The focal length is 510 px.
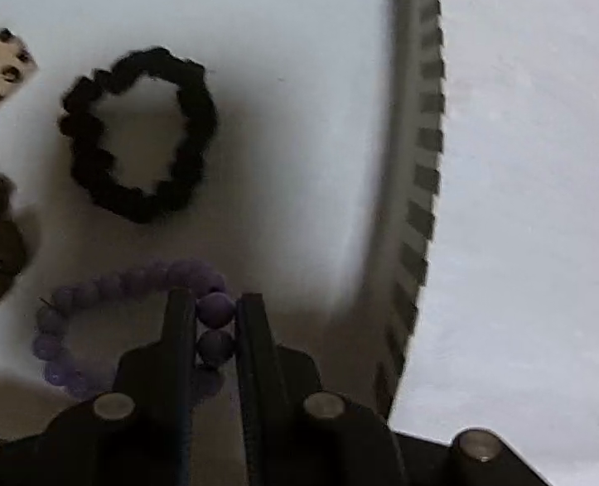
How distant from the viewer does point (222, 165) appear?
0.569 ft

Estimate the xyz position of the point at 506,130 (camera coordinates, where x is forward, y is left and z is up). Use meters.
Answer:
(0.180, -0.080, 0.040)

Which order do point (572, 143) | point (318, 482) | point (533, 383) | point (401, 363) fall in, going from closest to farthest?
1. point (318, 482)
2. point (401, 363)
3. point (533, 383)
4. point (572, 143)

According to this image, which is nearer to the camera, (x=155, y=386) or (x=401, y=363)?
(x=155, y=386)

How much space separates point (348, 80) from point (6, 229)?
0.133m

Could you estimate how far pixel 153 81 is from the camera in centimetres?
18.4

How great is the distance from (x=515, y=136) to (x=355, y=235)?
0.249 ft

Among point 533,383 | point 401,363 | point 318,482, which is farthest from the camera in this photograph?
point 533,383

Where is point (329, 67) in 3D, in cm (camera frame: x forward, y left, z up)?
(18.4, -1.3, 6.6)

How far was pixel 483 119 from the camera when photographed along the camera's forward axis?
18.1cm

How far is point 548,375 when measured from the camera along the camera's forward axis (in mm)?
154

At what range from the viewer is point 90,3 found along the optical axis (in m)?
0.198

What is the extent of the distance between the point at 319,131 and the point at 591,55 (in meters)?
0.135

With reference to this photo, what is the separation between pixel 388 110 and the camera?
0.179 meters

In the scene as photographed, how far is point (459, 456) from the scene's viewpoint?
7.1 centimetres

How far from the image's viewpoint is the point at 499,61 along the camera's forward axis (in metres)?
0.189

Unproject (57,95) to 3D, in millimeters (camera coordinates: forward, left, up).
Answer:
(184, 98, 59)

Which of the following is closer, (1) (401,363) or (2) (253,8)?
(1) (401,363)

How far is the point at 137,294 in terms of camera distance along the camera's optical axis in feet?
0.521

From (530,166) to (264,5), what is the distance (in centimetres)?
12.5

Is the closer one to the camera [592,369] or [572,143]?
[592,369]

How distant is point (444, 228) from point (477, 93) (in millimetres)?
58

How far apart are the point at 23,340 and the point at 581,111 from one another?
23.1cm
